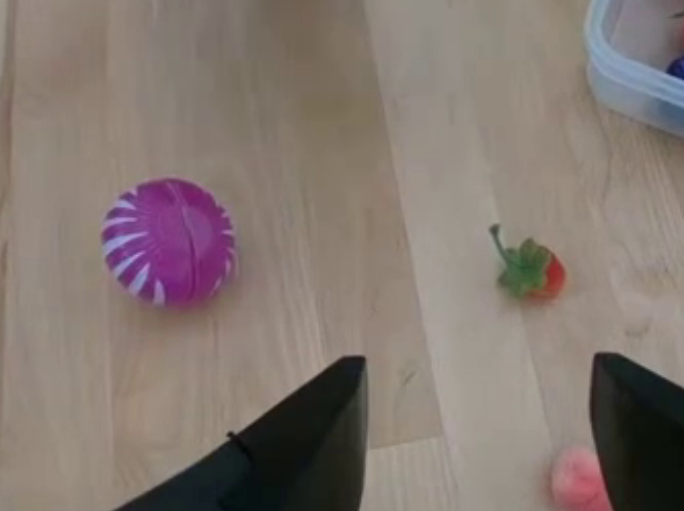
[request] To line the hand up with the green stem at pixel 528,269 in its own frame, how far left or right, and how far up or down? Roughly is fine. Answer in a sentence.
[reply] It's 4 cm to the right and 5 cm down in the gripper's frame.
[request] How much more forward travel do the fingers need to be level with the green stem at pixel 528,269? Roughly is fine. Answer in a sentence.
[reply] Counting only the direction the gripper points, the green stem at pixel 528,269 is ahead of the jaw tips by 19 cm.
